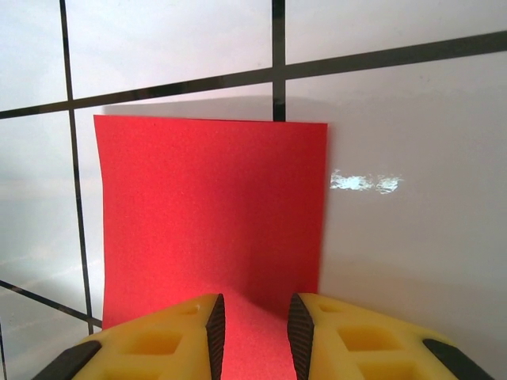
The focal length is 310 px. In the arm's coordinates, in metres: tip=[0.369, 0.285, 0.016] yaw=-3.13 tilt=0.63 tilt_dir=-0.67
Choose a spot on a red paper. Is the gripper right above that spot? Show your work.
Red paper: at (214, 202)
Spot straight below the gripper: (267, 302)
Gap right in the image ≈ -0.018 m
Gap up in the image ≈ 0.031 m
Image right, in the arm's axes = (cos(yaw), sin(yaw)) = (cos(-3.13), sin(-3.13)) = (-1.000, -0.012)
Image up, in the arm's axes = (-sin(yaw), cos(yaw)) = (0.012, -1.000)
Move = gap right * image right + gap up * image up = -0.018 * (-1.000, -0.012) + 0.031 * (0.012, -1.000) = (0.018, -0.031) m
Target = tip + move = (0.369, 0.285) + (0.018, -0.031) = (0.387, 0.254) m
Distance to move = sqrt(0.018^2 + (-0.031)^2) = 0.036 m
Lined up (within 0.02 m)? 0.036 >= 0.02, so no
